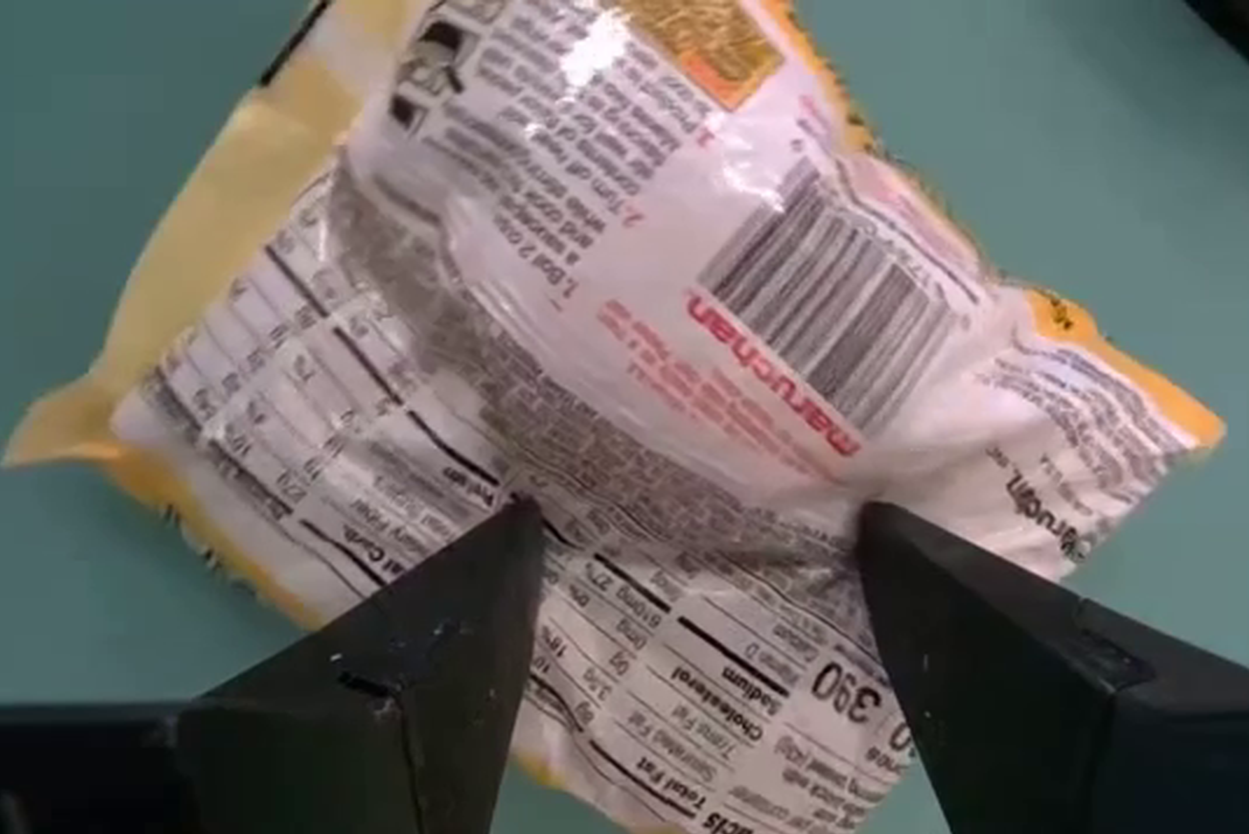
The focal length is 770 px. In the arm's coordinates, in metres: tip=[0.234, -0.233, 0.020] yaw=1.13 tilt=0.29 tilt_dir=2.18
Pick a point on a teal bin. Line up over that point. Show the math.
Teal bin: at (1145, 183)
Going straight down, the gripper lands at: (716, 550)
Error right in the picture ≈ 0.096 m
Error up in the picture ≈ 0.061 m
Picture right, in the arm's axes = (cos(yaw), sin(yaw)) = (cos(1.13), sin(1.13)) = (0.427, 0.904)
Picture up, in the arm's axes = (-sin(yaw), cos(yaw)) = (-0.904, 0.427)
Move = error right × picture right + error up × picture up = 0.096 × (0.427, 0.904) + 0.061 × (-0.904, 0.427) = (-0.014, 0.113) m
Goal = tip + move = (0.234, -0.233) + (-0.014, 0.113) = (0.220, -0.120) m
Length of the move = √((-0.014)² + 0.113²) = 0.114 m
Already lined up (within 0.02 m)? 0.114 ≥ 0.02, so no
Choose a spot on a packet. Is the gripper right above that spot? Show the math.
Packet: at (552, 267)
Going straight down, the gripper lands at: (716, 550)
Error right in the picture ≈ -0.023 m
Error up in the picture ≈ 0.039 m
Picture right, in the arm's axes = (cos(yaw), sin(yaw)) = (cos(1.13), sin(1.13)) = (0.427, 0.904)
Picture up, in the arm's axes = (-sin(yaw), cos(yaw)) = (-0.904, 0.427)
Move = error right × picture right + error up × picture up = -0.023 × (0.427, 0.904) + 0.039 × (-0.904, 0.427) = (-0.045, -0.004) m
Goal = tip + move = (0.234, -0.233) + (-0.045, -0.004) = (0.189, -0.237) m
Length of the move = √((-0.045)² + (-0.004)²) = 0.045 m
Lined up (within 0.02 m)? 0.045 ≥ 0.02, so no
